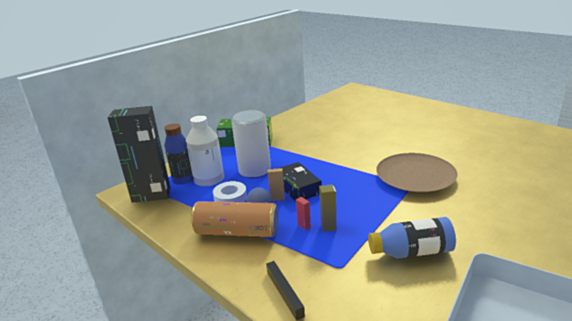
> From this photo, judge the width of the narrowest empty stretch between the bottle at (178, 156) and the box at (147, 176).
1.7 cm
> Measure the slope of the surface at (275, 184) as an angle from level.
90 deg
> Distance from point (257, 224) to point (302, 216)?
7.5 cm
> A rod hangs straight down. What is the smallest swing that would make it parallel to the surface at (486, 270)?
1 deg
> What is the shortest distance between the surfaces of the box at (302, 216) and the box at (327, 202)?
1.7 cm
